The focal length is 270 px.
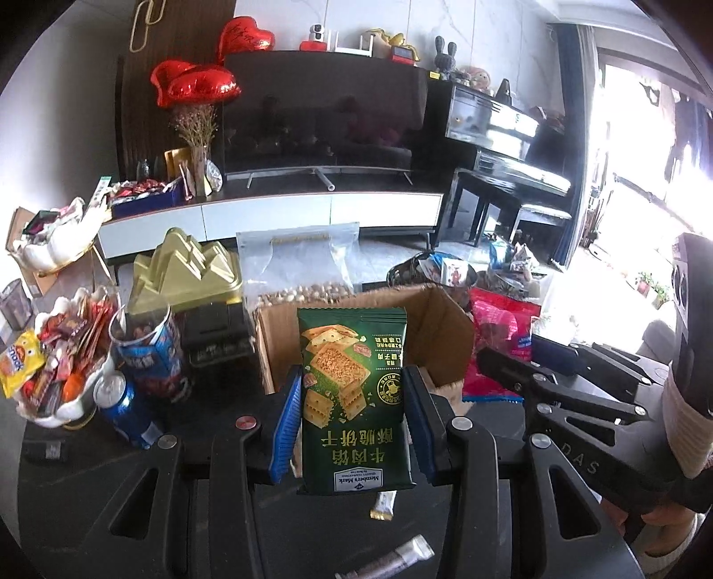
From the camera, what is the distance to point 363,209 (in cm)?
138.5

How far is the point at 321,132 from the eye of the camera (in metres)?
1.322

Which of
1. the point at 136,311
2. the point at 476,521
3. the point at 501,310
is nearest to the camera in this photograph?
the point at 476,521

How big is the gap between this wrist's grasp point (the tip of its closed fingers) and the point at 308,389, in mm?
28

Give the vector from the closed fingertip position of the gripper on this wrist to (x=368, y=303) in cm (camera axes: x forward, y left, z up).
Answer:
(20.5, -2.0, 3.4)

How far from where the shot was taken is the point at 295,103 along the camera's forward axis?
116.4 cm

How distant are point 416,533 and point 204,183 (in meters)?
1.516

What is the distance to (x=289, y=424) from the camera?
0.290ft

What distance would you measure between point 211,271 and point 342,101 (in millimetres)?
1376

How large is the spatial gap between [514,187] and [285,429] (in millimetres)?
1969

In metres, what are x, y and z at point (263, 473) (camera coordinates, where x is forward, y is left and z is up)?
(0.064, 0.025, -0.048)

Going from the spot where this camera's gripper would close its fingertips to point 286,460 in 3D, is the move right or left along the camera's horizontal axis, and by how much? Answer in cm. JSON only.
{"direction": "left", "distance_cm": 2.2}

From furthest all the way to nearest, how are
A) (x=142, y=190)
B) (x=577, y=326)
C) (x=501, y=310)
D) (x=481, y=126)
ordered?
(x=481, y=126)
(x=142, y=190)
(x=577, y=326)
(x=501, y=310)

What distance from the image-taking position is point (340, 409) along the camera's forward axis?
0.107 meters

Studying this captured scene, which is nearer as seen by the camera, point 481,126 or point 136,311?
point 136,311

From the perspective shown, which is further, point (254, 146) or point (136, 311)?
point (254, 146)

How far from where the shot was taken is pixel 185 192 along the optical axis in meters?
1.112

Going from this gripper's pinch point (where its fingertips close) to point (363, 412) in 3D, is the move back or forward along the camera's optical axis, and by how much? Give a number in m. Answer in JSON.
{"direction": "back", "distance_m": 0.023}

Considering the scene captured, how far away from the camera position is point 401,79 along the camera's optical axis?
1.194 metres

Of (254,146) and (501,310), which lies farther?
(254,146)

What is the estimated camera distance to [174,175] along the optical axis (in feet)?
3.687

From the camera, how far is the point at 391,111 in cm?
133.5

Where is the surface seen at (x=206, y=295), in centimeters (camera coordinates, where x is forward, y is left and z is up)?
(38.3, 22.6, 1.2)

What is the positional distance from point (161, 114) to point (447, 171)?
170.8 cm

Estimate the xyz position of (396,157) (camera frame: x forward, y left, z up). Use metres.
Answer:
(1.553, -0.281, 0.921)

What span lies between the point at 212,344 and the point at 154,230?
44.62 inches

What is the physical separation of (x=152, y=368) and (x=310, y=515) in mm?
263
